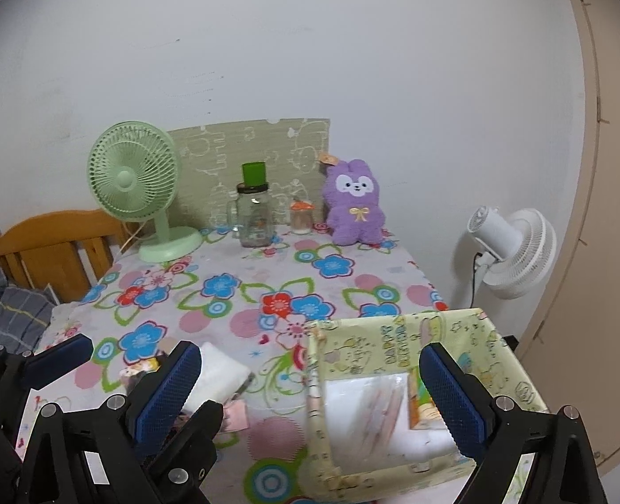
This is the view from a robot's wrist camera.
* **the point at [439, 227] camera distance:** 31.0 in.
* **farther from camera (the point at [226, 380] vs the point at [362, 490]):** The point at [226, 380].
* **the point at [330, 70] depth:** 22.5 in.
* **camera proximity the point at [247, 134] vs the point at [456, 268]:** The point at [247, 134].
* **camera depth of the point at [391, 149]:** 26.5 in.
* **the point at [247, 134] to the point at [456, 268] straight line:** 31.2 in.
